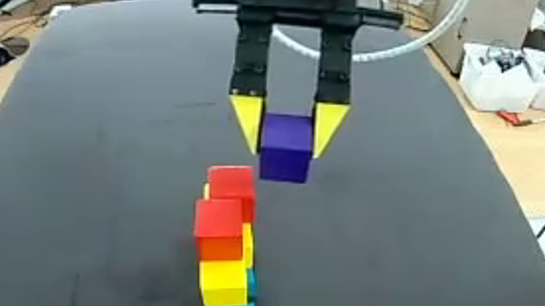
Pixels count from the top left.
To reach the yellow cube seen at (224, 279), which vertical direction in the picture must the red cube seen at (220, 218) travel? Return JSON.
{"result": "down"}
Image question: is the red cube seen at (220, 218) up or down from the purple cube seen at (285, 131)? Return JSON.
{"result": "down"}
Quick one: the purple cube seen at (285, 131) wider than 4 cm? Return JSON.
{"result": false}
